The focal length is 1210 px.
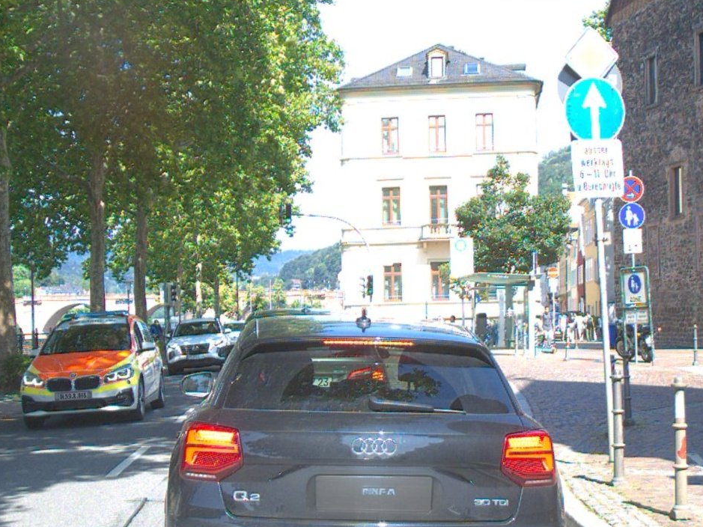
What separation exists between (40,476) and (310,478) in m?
7.53

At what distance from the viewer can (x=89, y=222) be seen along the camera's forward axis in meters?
48.3

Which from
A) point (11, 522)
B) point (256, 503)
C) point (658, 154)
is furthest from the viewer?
point (658, 154)

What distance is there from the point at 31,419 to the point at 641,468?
12632 millimetres

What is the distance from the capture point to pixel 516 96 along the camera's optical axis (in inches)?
2711

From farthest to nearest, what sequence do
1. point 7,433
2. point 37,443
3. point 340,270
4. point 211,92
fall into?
point 340,270, point 211,92, point 7,433, point 37,443

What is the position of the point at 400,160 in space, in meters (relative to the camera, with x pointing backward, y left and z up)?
(-69.38, -2.81, 5.59)

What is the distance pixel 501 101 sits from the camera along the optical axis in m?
69.0

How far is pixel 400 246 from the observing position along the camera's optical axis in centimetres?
6914

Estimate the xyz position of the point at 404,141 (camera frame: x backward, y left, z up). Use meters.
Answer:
(-69.41, -3.02, 6.65)

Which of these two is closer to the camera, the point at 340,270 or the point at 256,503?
the point at 256,503

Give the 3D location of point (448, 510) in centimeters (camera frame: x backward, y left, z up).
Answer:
(-486, -39, -95)

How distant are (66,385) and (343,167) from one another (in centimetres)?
5219

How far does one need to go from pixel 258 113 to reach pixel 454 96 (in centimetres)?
3555

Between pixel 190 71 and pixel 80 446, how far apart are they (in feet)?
67.5

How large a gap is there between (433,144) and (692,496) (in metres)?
61.3

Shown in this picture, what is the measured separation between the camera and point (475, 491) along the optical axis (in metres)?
4.88

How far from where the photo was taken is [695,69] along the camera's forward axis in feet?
156

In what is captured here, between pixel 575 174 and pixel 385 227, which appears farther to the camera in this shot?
pixel 385 227

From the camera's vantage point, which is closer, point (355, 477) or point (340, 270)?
point (355, 477)

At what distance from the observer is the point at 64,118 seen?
3177cm

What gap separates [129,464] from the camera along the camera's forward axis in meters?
12.4

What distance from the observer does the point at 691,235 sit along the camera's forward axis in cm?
4773
